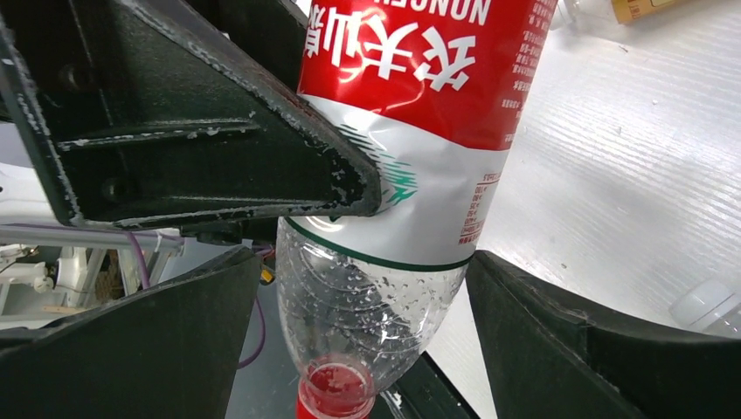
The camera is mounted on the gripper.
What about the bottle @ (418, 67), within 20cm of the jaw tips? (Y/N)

Y.

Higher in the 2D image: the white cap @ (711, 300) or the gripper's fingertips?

The gripper's fingertips.

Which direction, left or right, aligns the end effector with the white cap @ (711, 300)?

right

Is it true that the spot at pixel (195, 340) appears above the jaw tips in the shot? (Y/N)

N.

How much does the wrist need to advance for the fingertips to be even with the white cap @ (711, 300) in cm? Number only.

0.7

